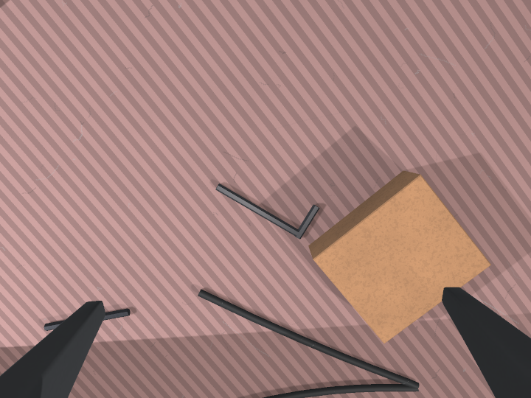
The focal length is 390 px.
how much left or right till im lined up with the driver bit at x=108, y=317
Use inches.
5.2 inches left
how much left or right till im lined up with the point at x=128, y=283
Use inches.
4.6 inches left
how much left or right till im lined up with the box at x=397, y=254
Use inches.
3.7 inches right
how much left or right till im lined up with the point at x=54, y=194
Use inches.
6.8 inches left
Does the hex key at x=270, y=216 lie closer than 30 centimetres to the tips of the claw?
yes
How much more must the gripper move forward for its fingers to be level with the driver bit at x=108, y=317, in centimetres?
approx. 17.3 centimetres
